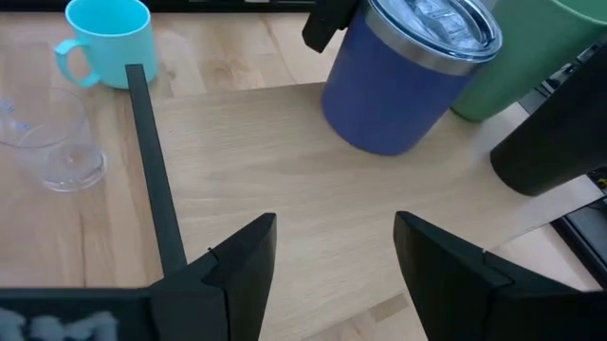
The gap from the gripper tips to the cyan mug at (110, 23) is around 428 millimeters.
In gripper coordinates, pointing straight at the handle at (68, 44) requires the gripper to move up.
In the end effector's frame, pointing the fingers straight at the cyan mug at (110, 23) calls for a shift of 257 millimeters to the left and 97 millimeters up.
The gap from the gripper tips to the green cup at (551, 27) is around 238 millimeters.
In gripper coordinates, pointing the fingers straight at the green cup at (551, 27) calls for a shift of 169 millimeters to the right and 76 millimeters up.
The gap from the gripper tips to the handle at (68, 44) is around 386 millimeters.
